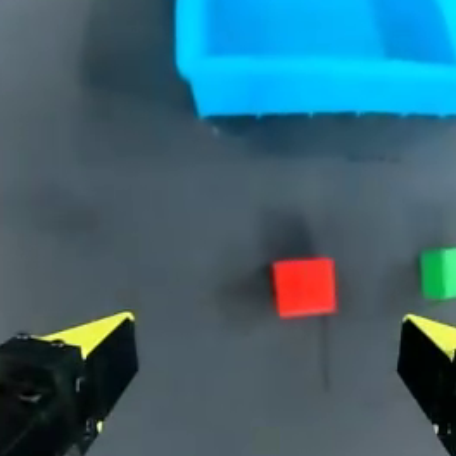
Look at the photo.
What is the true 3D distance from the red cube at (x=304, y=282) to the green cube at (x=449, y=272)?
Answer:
9.2 cm
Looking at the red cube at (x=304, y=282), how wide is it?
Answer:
3.2 cm
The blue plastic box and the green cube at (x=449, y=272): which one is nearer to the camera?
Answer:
The green cube
